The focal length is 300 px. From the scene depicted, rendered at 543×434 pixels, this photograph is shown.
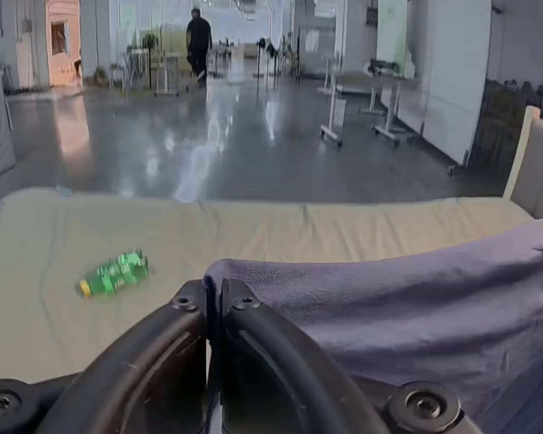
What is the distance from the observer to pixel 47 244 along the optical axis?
63.4 centimetres

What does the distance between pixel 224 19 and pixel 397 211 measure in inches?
258.89

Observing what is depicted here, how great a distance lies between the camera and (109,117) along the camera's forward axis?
3.381 m

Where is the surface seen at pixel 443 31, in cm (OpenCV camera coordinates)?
(200.9, -186.1, 252.3)

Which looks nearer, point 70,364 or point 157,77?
point 70,364

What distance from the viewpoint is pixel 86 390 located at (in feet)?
0.167

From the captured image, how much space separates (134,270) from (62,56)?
7304mm

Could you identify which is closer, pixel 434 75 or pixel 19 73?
pixel 434 75

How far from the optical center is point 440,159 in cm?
289.1

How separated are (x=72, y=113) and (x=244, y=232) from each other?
13.436 feet

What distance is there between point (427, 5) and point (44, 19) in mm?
7587

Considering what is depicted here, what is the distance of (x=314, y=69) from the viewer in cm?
620.1

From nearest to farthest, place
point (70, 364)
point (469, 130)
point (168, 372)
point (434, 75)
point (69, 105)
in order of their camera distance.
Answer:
point (168, 372) → point (70, 364) → point (469, 130) → point (434, 75) → point (69, 105)

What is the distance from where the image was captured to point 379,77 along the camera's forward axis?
9.358 ft

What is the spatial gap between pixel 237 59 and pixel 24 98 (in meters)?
4.740

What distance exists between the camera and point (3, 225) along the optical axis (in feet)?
2.131

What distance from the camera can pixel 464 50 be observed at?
224.9 cm

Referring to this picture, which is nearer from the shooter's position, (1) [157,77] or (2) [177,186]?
(2) [177,186]

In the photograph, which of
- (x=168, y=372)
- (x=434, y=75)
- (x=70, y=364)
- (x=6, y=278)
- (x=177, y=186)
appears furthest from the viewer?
(x=434, y=75)

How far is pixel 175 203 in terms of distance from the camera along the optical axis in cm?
90.0

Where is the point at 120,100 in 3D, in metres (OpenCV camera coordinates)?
(-2.499, -1.905, 4.241)

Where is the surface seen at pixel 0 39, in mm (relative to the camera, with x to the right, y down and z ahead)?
(-5911, -3675, 3773)

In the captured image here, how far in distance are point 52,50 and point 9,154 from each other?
5.283 meters
